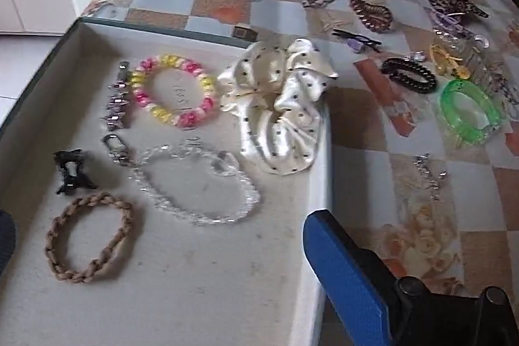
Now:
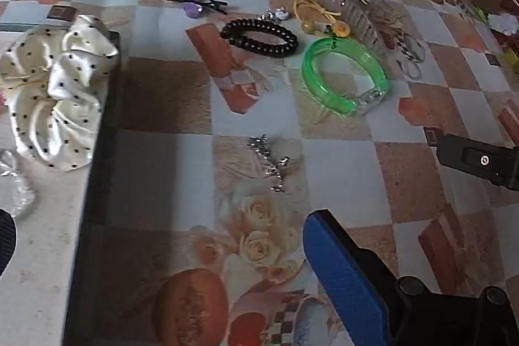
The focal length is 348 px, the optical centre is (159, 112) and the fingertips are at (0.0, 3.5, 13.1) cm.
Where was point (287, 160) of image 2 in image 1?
[443, 176]
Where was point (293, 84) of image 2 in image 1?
[436, 116]
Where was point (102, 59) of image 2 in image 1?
[329, 80]
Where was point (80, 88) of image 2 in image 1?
[308, 102]
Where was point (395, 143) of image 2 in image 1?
[505, 168]
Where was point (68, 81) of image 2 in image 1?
[301, 95]
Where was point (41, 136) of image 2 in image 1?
[269, 141]
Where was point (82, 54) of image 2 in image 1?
[313, 73]
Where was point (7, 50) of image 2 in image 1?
[243, 60]
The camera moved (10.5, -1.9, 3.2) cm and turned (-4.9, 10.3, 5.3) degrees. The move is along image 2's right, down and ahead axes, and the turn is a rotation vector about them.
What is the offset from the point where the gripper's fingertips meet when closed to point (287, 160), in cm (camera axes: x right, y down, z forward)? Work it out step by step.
Same point in image 1: (443, 176)
Lens distortion: too large to triangulate
Depth ≈ 22.1 cm
Right of the camera ≈ 8.6 cm
Down from the camera ≈ 3.2 cm
From the fingertips = (right, down, depth) - fingertips = (8.6, 3.2, 22.1) - (0.0, 3.5, 13.1) = (8.6, -0.3, 9.0) cm
Between the fingers? no
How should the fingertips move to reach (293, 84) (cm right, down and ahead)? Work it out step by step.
Same point in image 1: (436, 116)
Lens distortion: too large to triangulate
Depth ≈ 26.0 cm
Right of the camera ≈ 10.6 cm
Down from the camera ≈ -2.3 cm
From the fingertips = (right, down, depth) - fingertips = (10.6, -2.3, 26.0) - (0.0, 3.5, 13.1) = (10.6, -5.8, 12.9) cm
Between the fingers? no
